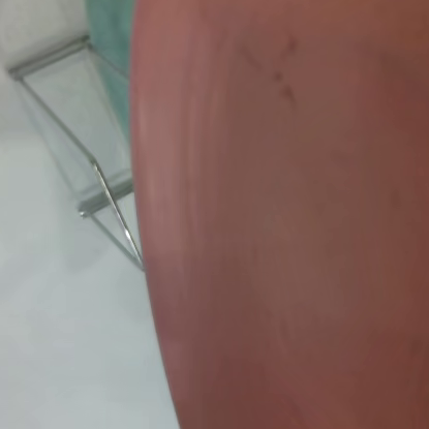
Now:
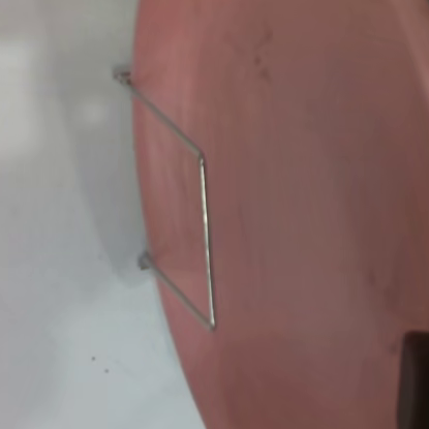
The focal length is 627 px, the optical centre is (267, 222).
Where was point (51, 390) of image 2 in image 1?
out of view
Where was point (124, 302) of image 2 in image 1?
out of view
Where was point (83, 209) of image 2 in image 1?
out of view
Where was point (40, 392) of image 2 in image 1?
out of view
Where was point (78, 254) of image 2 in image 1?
out of view
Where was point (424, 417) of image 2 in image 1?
on the gripper
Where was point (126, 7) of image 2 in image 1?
out of view
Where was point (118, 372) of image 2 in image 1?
out of view
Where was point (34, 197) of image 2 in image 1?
out of view
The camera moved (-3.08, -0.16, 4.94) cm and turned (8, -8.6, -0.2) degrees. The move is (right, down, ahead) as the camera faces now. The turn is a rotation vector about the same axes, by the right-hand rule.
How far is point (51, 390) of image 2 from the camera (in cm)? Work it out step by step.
In image 1: out of view, so can't triangulate
Depth by eye ≈ 30.1 cm
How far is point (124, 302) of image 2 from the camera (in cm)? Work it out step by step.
In image 1: out of view, so can't triangulate
Depth by eye ≈ 30.4 cm
